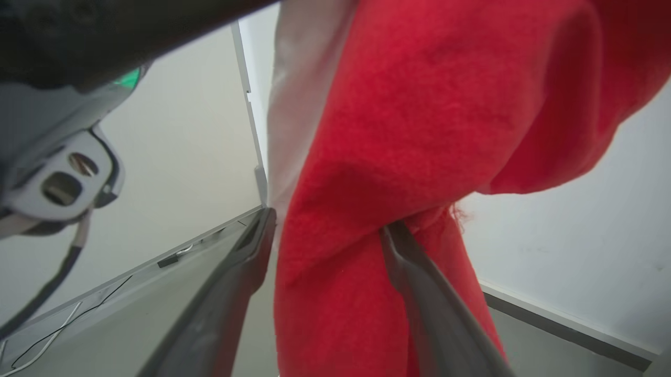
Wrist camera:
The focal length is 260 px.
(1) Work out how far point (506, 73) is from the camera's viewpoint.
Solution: By my estimate, point (506, 73) is 7.6 centimeters from the camera.
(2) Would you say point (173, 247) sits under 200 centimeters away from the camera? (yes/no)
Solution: yes
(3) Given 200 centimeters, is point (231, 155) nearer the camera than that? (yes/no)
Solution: yes
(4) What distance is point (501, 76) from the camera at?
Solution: The scene depth at point (501, 76) is 7.6 centimeters.
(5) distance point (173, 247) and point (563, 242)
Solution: The direct distance between point (173, 247) and point (563, 242) works out to 106.6 centimeters.
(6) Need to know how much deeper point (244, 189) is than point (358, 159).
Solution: The additional distance from the camera to point (244, 189), beyond point (358, 159), is 86.2 centimeters.
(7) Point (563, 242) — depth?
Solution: By my estimate, point (563, 242) is 49.1 centimeters from the camera.
